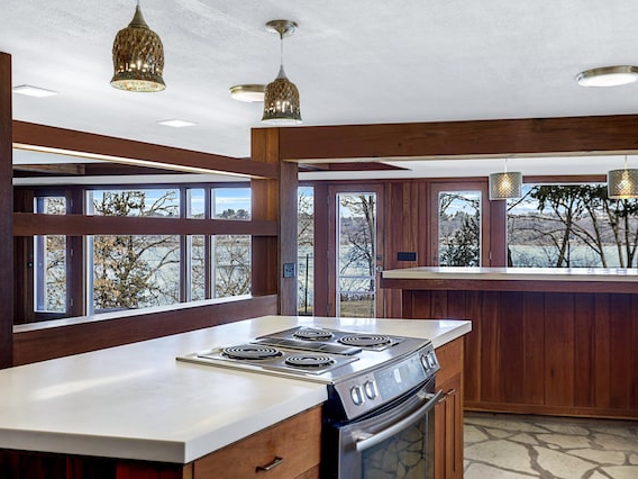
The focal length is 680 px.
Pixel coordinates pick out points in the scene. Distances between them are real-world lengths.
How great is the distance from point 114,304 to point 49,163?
90.9 inches

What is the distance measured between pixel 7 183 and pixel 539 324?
11.2ft

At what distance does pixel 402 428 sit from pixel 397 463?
0.12m

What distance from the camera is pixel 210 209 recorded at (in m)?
8.79

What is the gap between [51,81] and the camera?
341 cm

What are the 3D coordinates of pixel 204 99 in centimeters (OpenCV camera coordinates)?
(-66, -80, 388)

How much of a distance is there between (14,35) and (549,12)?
2015 millimetres

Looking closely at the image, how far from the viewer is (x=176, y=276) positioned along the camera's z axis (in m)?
8.89

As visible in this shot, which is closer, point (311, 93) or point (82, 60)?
point (82, 60)

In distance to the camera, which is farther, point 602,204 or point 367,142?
point 602,204

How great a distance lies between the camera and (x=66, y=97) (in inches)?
150

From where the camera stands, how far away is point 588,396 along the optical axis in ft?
14.8

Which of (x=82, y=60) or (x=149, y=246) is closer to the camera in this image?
(x=82, y=60)

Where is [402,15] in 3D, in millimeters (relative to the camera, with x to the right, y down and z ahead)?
(296, -793, 2391)

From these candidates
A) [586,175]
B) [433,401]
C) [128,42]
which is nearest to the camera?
[128,42]

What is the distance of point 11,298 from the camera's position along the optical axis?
2.82 m

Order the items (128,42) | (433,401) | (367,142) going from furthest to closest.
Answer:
(367,142)
(433,401)
(128,42)

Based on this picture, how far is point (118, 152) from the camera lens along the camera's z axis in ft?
10.6

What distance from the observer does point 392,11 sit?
7.73 ft

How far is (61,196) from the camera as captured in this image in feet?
29.8

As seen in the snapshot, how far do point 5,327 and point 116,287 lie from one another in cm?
642

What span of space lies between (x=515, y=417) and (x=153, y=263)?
5.73 metres

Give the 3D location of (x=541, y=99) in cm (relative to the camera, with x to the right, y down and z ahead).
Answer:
(126, -79, 383)
